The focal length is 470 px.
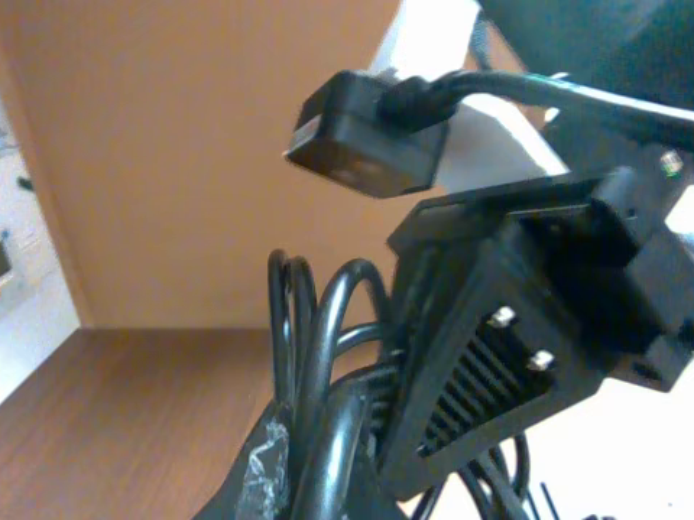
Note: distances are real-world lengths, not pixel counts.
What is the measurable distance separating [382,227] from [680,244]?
0.67 m

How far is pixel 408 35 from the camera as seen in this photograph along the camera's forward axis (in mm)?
150

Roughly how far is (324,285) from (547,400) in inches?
28.24

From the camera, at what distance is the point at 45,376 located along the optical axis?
791mm

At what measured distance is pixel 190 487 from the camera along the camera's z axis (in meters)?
0.58

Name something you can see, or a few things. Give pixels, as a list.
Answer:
- cords (301, 325)

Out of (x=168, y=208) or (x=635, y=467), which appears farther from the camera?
(x=168, y=208)

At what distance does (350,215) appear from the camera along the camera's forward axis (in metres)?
0.81

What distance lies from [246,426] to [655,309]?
628 mm

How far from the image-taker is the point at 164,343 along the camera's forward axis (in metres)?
0.88

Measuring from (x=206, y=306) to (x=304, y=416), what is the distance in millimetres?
864

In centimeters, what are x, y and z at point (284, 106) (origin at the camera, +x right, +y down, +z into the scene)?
(-9.9, -24.0, 72.6)

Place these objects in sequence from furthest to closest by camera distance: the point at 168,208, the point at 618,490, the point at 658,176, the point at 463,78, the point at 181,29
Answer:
the point at 168,208 > the point at 181,29 > the point at 618,490 > the point at 658,176 > the point at 463,78

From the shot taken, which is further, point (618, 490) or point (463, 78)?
point (618, 490)

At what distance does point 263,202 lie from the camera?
0.80m

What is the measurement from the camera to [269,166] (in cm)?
77.2

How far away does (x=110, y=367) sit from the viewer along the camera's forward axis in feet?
2.67

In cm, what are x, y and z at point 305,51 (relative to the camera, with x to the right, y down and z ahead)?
(-6.2, -30.8, 68.8)
